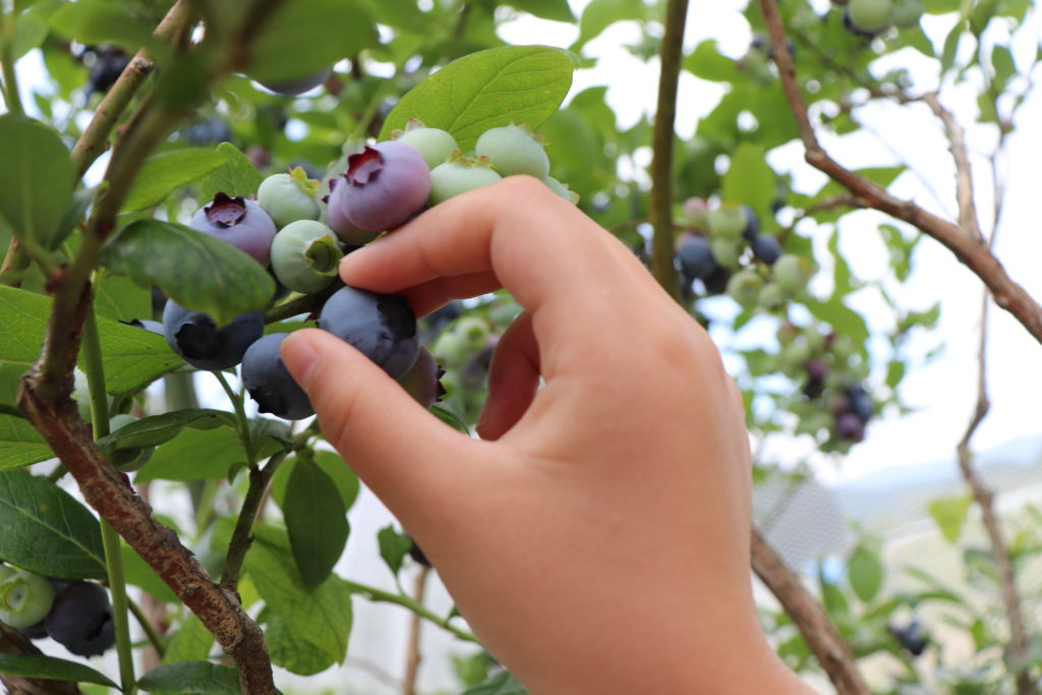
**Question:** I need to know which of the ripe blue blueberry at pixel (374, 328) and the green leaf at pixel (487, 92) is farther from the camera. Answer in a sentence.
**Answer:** Between the green leaf at pixel (487, 92) and the ripe blue blueberry at pixel (374, 328), the one that lies farther from the camera is the green leaf.

